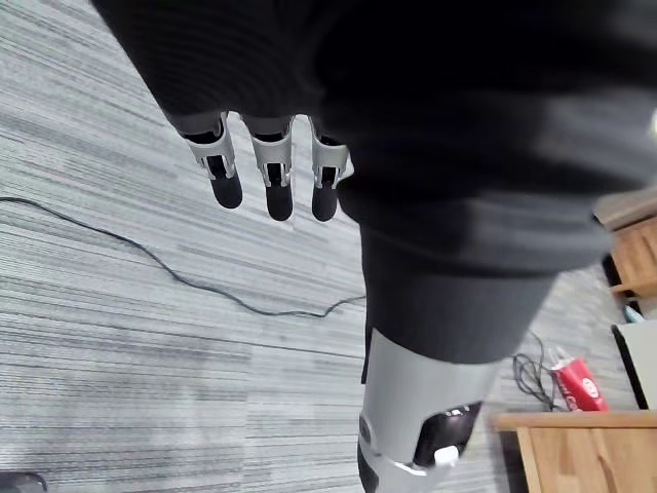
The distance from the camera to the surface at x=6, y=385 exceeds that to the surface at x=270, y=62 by 0.379 m.
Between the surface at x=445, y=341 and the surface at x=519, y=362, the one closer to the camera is the surface at x=445, y=341.
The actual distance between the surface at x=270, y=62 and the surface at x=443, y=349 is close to 0.067 m.
